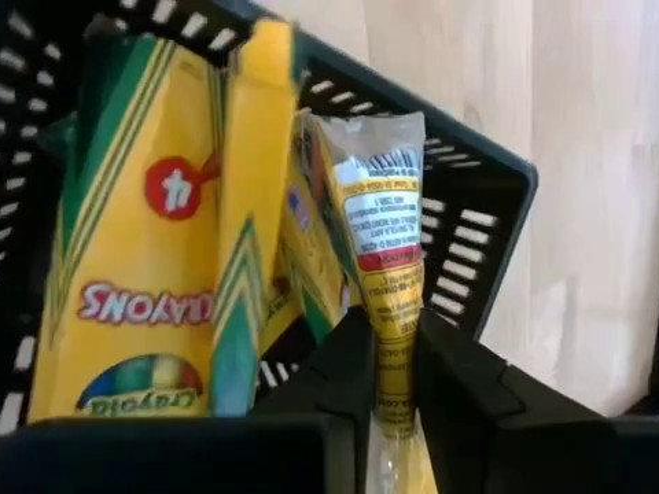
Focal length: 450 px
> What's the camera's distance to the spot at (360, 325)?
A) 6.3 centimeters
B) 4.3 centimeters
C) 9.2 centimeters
C
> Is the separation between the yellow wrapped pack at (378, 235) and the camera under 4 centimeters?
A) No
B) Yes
A
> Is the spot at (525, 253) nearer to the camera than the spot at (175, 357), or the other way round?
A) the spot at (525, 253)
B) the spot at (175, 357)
B
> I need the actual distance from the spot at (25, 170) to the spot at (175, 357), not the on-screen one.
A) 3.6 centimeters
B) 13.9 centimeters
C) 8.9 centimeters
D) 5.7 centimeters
D
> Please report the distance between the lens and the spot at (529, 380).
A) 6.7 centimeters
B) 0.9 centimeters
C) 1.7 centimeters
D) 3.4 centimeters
A
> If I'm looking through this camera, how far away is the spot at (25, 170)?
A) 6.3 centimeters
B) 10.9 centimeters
B
